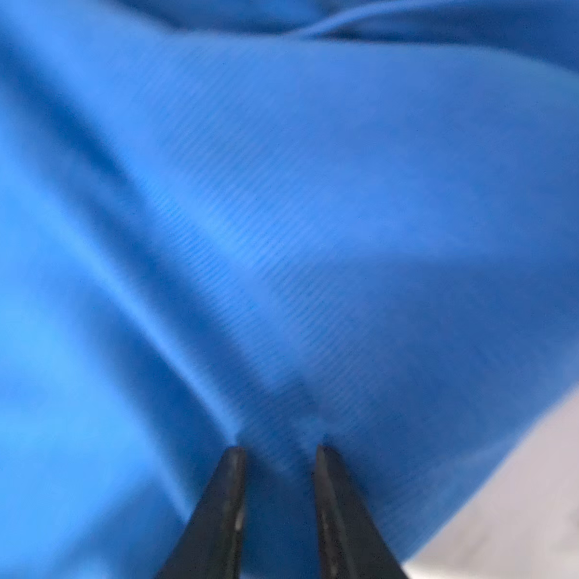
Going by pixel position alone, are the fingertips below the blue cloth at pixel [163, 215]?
yes
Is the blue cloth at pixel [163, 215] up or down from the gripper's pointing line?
up
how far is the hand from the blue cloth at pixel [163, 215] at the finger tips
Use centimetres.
7.3 cm
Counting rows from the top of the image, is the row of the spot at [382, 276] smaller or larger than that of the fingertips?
smaller
